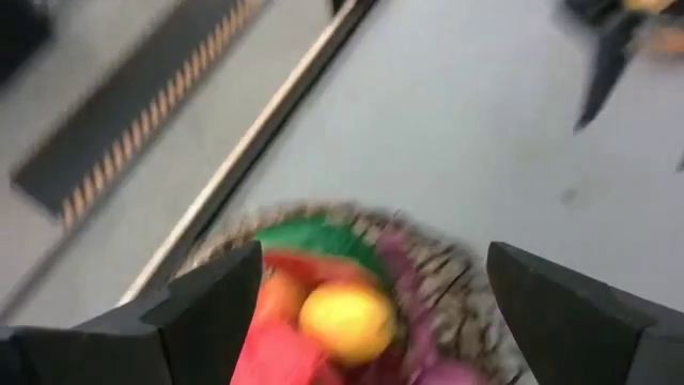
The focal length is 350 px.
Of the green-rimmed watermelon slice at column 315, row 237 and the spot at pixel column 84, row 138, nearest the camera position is the green-rimmed watermelon slice at column 315, row 237.
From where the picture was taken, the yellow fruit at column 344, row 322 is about 23 cm away.
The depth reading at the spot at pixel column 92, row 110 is 167 cm.
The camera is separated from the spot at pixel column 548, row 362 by 8 cm.
